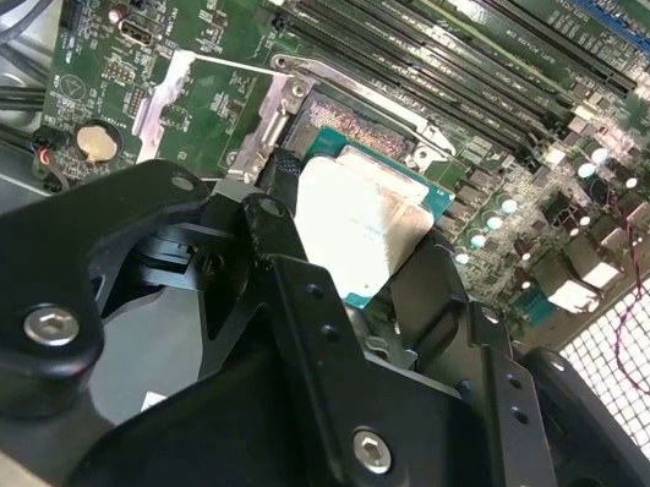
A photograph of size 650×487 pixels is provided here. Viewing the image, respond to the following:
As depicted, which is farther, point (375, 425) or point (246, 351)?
point (246, 351)

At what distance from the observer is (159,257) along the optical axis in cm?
10.2

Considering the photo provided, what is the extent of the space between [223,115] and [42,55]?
0.315ft

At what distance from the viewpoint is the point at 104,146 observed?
245 mm

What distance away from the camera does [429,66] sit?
22.3cm

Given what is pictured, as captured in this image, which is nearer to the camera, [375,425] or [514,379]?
[375,425]

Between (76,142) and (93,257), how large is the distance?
0.674 feet

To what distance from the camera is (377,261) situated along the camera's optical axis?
152mm

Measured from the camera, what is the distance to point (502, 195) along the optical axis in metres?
0.261

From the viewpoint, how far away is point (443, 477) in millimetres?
73

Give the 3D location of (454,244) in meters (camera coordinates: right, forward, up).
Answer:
(0.075, 0.283, 0.000)

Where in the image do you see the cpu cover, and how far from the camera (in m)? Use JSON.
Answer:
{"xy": [156, 115], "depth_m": 0.192}

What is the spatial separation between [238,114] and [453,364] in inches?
6.90

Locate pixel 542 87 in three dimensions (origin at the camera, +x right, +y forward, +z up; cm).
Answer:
(10.1, 22.4, 7.2)

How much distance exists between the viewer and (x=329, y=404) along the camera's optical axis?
0.213 feet

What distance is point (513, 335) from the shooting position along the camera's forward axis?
310mm

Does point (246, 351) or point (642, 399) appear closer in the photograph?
point (246, 351)

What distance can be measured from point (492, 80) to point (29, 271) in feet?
0.704
